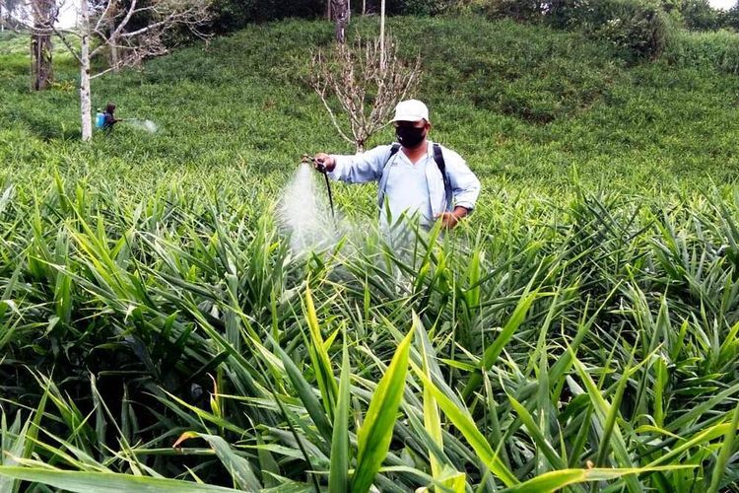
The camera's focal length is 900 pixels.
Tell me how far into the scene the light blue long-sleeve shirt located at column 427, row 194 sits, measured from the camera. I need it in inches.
Relative to the camera, the light blue long-sleeve shirt located at column 427, row 194 sits at a depth of 161.9 in.
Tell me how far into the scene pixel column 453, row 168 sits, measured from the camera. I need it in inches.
Relative to the camera, pixel column 453, row 168 sits at a depth of 161.8 in.
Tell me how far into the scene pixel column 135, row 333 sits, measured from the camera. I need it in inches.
Relative to the camera, pixel column 135, row 333 sits at a depth of 97.6 in.
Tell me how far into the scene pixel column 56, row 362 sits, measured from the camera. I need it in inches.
Relative to the camera, pixel column 56, row 362 sits at a depth of 100.2 in.
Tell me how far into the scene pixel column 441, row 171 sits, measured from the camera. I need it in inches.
Relative to the camera, pixel column 441, row 171 sits at a depth of 162.2 in.
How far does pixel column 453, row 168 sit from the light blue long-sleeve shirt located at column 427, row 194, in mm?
The light blue long-sleeve shirt located at column 427, row 194 and pixel column 453, row 168 are 171 mm apart.
